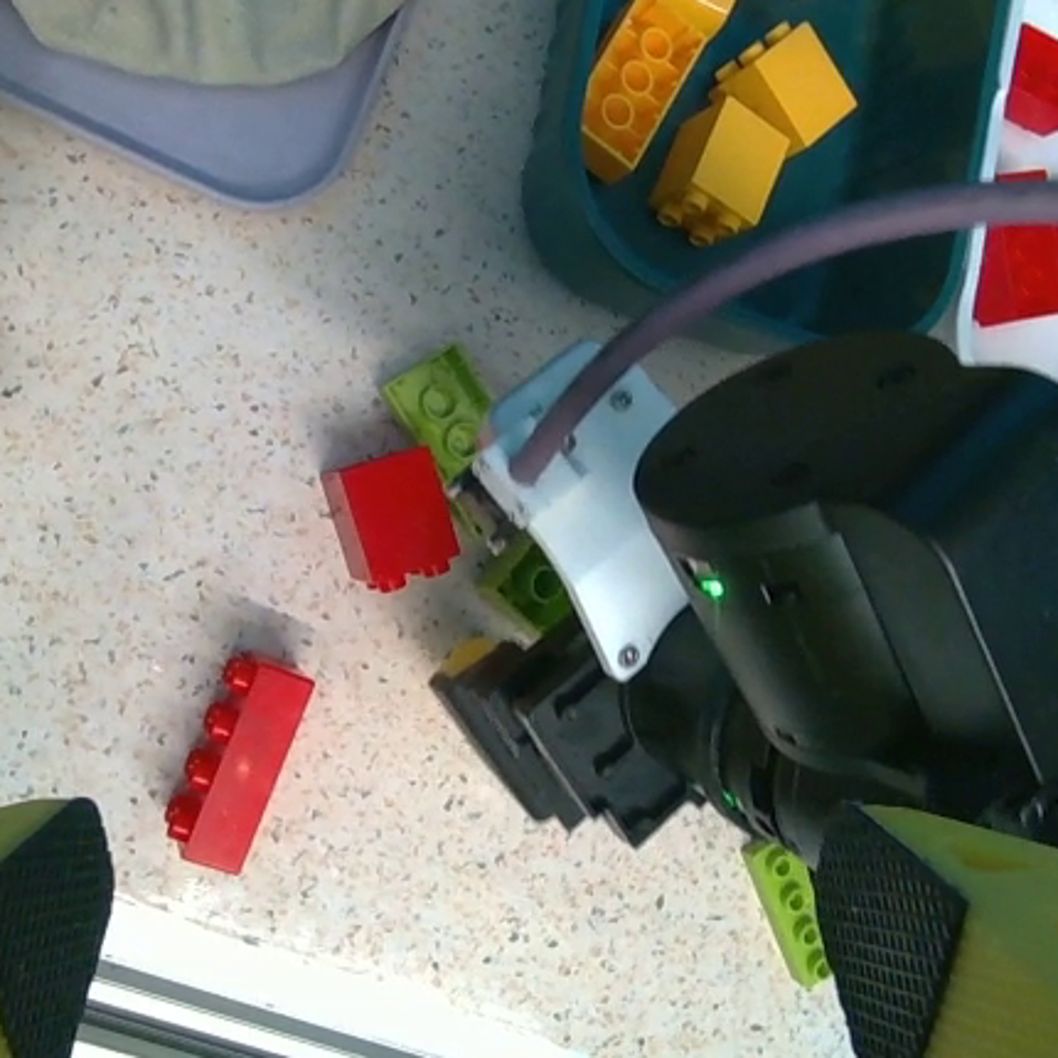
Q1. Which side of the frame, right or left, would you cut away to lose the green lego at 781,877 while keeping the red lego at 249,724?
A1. Right.

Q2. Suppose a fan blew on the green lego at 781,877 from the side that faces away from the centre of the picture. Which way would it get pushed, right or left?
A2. Left.

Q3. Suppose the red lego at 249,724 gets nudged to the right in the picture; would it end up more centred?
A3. Yes.

